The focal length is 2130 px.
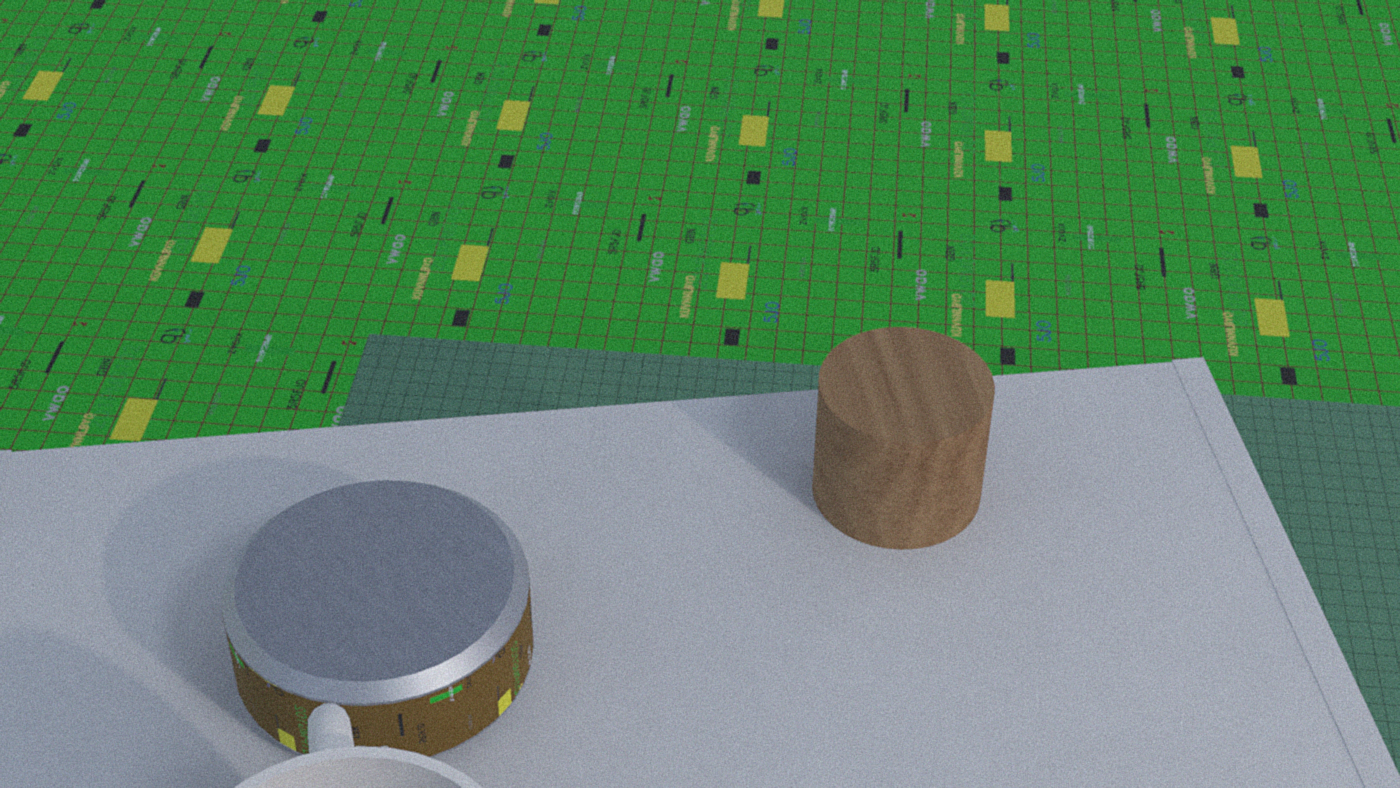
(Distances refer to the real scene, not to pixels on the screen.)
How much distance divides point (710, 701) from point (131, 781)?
16.1 centimetres

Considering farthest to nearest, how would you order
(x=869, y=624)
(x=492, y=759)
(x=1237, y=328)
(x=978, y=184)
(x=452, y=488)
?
(x=978, y=184), (x=1237, y=328), (x=452, y=488), (x=869, y=624), (x=492, y=759)

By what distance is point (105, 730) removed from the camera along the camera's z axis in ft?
1.943

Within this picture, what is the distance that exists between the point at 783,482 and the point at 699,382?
570 millimetres

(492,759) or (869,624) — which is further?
(869,624)

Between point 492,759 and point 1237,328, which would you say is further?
point 1237,328

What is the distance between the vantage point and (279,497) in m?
0.662

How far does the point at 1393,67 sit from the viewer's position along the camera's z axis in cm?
262.3

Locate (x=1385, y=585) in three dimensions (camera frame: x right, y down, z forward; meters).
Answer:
(0.361, 0.101, 1.120)

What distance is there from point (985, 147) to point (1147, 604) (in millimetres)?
1898

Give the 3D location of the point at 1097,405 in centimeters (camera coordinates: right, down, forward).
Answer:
(13.1, 0.4, 69.8)

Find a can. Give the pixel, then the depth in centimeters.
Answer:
(381, 617), 57.8 centimeters

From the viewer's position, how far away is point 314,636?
0.572 meters

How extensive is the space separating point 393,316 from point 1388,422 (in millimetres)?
1256

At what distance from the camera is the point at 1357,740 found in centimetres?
59.3

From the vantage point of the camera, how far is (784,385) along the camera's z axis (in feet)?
4.055

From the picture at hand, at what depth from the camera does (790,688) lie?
60.6 cm

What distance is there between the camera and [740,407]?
2.283ft
